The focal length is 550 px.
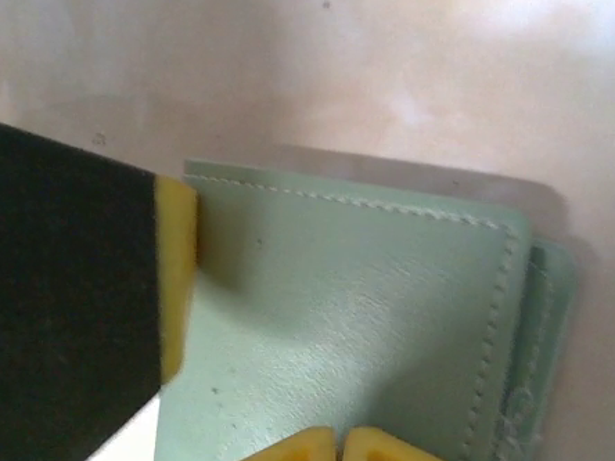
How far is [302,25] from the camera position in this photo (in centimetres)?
10.9

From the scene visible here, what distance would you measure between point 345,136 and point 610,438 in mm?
70

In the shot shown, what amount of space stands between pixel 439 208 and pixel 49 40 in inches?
4.79

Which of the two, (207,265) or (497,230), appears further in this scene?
(207,265)

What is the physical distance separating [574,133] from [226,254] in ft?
0.222

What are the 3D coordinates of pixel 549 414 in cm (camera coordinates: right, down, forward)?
(4.1, 3.1, 8.9)

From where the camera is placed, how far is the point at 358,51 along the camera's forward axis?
0.103m

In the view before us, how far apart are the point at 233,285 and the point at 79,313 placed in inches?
1.43

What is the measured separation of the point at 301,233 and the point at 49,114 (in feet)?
0.310

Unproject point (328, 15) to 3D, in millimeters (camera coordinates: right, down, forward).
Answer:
(4, -41, 105)

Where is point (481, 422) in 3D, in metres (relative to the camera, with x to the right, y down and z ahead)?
(0.029, 0.032, 0.087)

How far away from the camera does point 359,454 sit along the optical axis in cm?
7.9

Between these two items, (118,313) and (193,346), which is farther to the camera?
(193,346)

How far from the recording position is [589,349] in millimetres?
85

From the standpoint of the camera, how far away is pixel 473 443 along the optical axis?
0.087 meters

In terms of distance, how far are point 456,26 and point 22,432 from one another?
0.297 feet

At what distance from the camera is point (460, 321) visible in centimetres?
8.7

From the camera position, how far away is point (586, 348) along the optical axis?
8.5cm

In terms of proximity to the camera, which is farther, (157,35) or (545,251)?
(157,35)

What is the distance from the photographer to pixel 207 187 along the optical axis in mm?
114

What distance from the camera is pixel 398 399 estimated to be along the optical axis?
0.093 m
